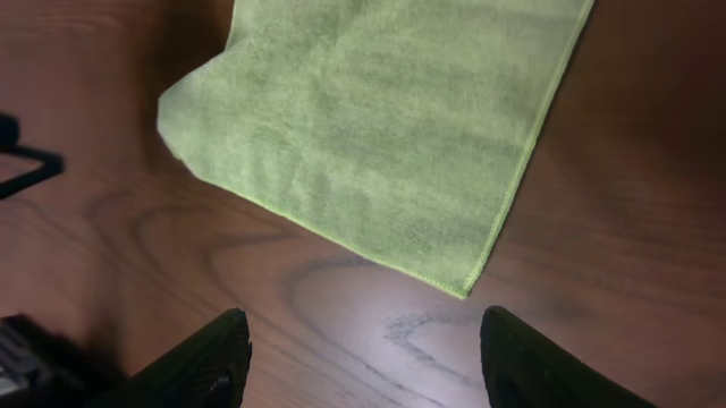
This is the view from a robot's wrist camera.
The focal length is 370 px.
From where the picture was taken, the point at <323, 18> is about 27.6 cm away.
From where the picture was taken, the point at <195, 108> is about 30.5 cm away.
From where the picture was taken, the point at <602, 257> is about 18.6 cm away.
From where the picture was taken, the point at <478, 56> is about 22.0 cm away.
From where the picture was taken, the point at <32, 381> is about 39.8 cm away.
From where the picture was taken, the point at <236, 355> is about 9.0 cm away.
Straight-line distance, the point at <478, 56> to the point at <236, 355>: 20.7 cm.
